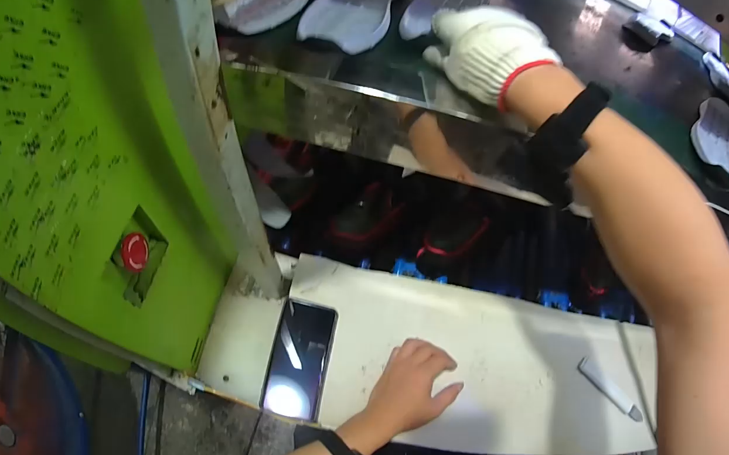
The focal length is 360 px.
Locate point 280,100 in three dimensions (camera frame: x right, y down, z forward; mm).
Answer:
(-113, -161, 439)

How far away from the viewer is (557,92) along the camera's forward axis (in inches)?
8.65

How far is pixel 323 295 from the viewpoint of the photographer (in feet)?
1.734

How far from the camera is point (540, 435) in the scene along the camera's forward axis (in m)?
0.430

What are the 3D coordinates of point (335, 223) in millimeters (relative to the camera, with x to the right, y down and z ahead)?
(-47, -7, 581)

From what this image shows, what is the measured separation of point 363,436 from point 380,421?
30 millimetres

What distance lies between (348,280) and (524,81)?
393mm

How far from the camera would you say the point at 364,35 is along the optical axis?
351mm

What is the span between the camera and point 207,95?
20.9cm

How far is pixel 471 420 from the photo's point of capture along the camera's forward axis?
44.6cm

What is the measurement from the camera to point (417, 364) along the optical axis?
432 millimetres

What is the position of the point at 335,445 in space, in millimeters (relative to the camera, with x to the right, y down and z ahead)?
(-45, 255, 368)

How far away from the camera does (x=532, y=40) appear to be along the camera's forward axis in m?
0.244

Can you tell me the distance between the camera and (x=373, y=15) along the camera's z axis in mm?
378

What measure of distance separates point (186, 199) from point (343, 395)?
322 millimetres

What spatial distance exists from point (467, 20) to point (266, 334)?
45.9 centimetres
